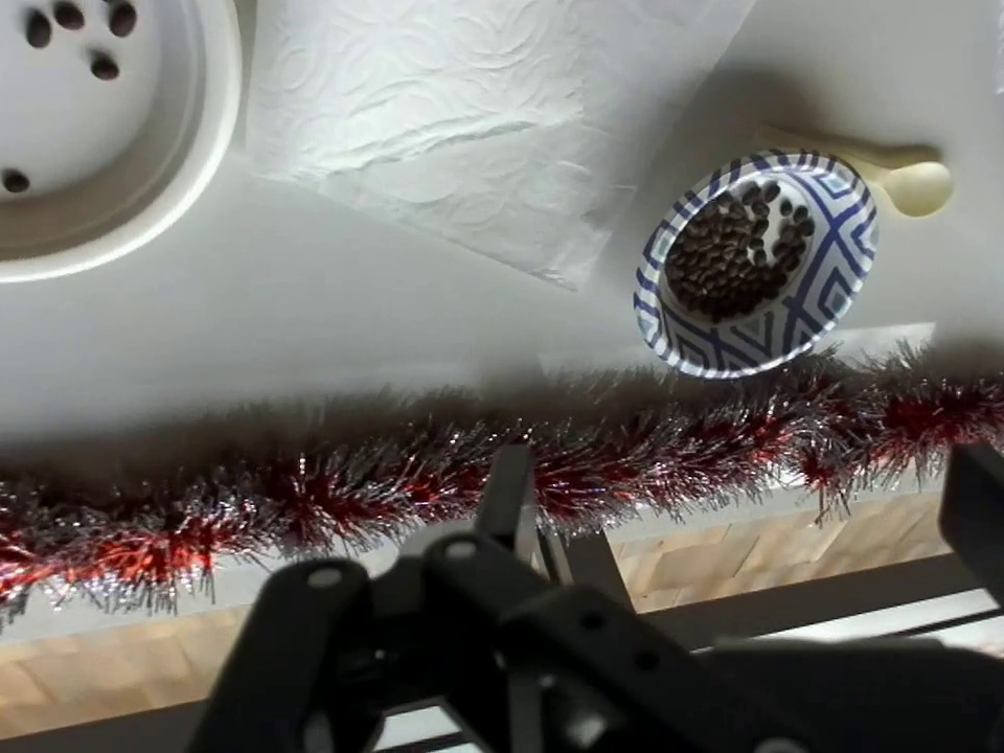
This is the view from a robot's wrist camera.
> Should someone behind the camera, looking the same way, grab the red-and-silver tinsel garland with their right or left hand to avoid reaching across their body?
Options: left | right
right
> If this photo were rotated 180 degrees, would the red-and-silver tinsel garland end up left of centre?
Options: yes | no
yes
